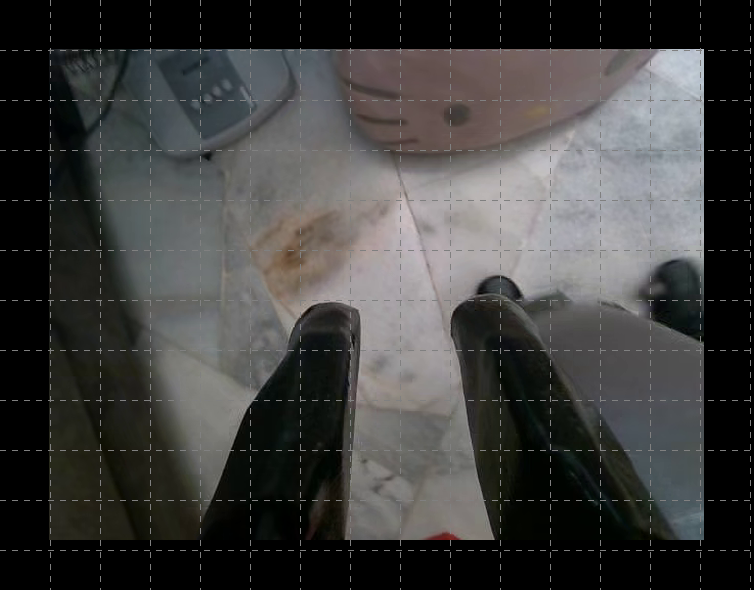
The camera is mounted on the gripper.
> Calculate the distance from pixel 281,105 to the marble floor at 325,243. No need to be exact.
22 centimeters.
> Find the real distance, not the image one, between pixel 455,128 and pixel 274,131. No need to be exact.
29 centimeters.
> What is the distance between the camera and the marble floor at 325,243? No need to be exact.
64 centimeters.
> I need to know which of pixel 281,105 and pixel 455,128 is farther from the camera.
Pixel 281,105.
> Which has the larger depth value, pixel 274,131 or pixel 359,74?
Pixel 274,131.
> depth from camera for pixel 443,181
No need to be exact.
62 centimeters.
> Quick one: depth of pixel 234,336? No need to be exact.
67 centimeters.
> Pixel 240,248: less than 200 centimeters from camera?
Yes.
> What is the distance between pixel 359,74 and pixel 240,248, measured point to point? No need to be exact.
33 centimeters.
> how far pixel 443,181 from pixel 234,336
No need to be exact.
41 centimeters.
